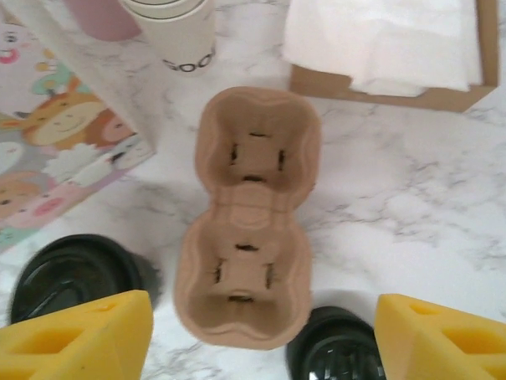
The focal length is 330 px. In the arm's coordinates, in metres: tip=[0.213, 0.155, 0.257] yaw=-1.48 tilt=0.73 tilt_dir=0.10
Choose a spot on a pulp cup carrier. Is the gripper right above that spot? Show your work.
Pulp cup carrier: at (250, 255)
Going straight down, the gripper lands at: (265, 285)
Error right in the picture ~ -0.015 m
Error up in the picture ~ 0.026 m
Picture right, in the arm's axes = (cos(yaw), sin(yaw)) = (cos(-1.48), sin(-1.48)) = (0.091, -0.996)
Picture up, in the arm's axes = (-sin(yaw), cos(yaw)) = (0.996, 0.091)
Move = error right * picture right + error up * picture up = -0.015 * (0.091, -0.996) + 0.026 * (0.996, 0.091) = (0.025, 0.017) m
Goal = tip + move = (0.213, 0.155) + (0.025, 0.017) = (0.238, 0.172) m
Length of the move = sqrt(0.025**2 + 0.017**2) = 0.030 m
Lined up (within 0.02 m)? 0.030 >= 0.02, so no
